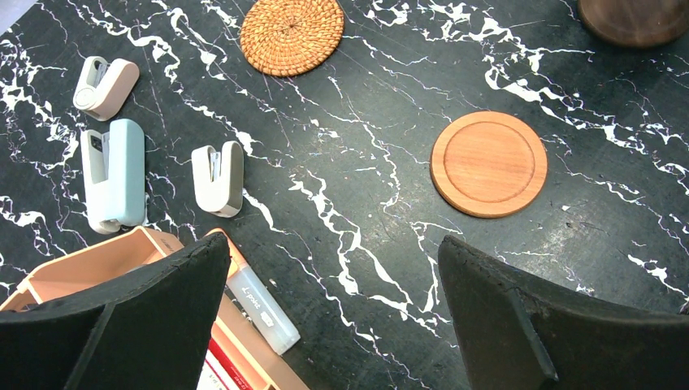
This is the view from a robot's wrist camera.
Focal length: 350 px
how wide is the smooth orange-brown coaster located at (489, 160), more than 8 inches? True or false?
false
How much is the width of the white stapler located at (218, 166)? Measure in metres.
0.042
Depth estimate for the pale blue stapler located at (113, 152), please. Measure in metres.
0.319
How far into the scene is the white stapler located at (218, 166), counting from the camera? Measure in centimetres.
30.3
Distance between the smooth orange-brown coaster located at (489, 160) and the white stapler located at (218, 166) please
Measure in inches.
8.9
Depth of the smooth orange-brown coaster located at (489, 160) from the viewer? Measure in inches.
11.1
